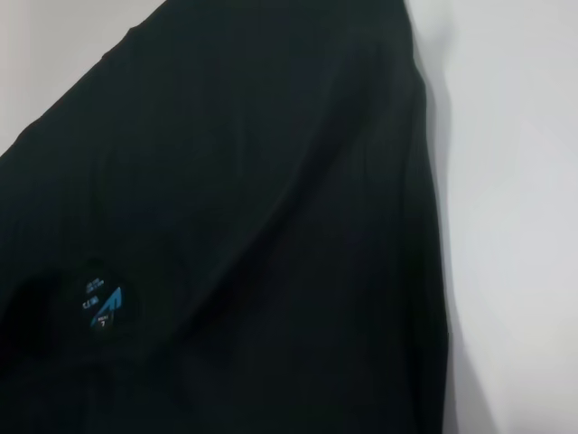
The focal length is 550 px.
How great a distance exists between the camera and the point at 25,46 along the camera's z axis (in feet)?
2.343

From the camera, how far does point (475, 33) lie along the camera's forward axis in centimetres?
32.0

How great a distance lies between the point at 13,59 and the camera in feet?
2.380

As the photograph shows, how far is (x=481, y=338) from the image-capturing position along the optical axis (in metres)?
0.257

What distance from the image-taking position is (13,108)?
2.148ft

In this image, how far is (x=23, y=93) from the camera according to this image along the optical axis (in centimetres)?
65.1

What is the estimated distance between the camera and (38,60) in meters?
0.664

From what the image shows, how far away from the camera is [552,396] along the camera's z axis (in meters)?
0.232

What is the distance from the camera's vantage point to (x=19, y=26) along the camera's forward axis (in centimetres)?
76.5
